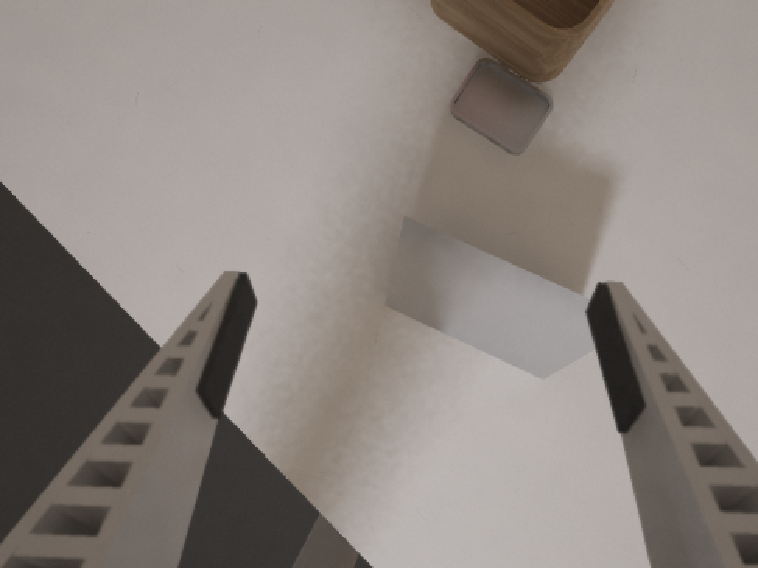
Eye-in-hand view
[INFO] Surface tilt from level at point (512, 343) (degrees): 60
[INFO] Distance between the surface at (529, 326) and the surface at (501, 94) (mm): 183
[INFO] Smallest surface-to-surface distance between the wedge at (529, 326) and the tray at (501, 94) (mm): 80
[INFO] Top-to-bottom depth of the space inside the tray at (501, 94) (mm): 8
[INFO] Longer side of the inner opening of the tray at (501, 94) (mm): 63
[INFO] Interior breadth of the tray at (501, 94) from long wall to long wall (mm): 44
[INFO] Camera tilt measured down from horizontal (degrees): 80
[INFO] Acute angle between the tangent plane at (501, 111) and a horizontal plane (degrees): 0
